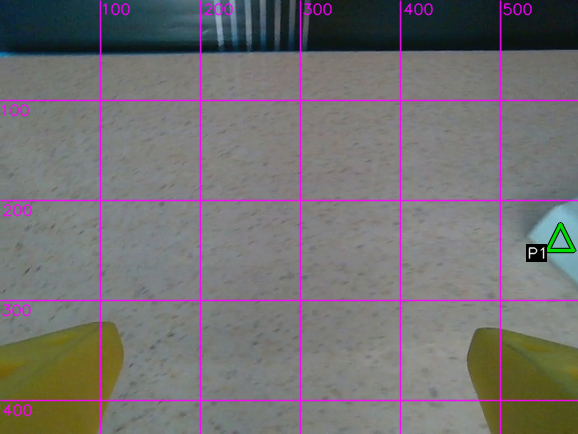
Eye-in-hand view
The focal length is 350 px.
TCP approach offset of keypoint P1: 0.157 meters
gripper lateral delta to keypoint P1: 0.195 meters right
